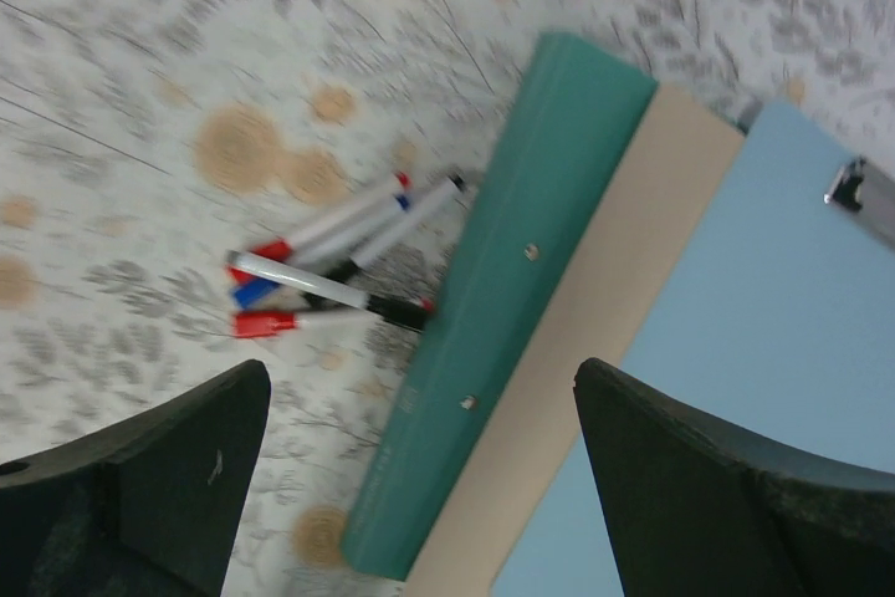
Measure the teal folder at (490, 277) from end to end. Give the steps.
True size ~ 30.5 cm
Edge pixels: (349, 561), (603, 52)
Apparent size = sqrt((603 - 349)**2 + (561 - 52)**2) = 569 px
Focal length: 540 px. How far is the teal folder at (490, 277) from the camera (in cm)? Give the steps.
Depth = focal length * true size / apparent size = 540 * 30.5 / 569 = 28.9 cm
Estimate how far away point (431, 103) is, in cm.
28.5
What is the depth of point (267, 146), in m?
0.282
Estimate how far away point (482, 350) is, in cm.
28.8
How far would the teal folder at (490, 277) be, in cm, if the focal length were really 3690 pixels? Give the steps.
Depth = focal length * true size / apparent size = 3690 * 30.5 / 569 = 197.8 cm
